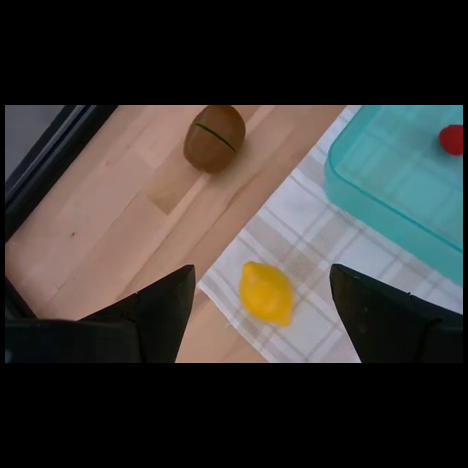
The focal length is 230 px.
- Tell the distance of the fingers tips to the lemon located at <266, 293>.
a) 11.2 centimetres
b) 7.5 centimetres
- b
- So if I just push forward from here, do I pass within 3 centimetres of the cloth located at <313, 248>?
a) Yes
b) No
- b
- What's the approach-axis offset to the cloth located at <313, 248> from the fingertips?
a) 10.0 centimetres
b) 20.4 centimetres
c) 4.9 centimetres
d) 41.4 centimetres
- a
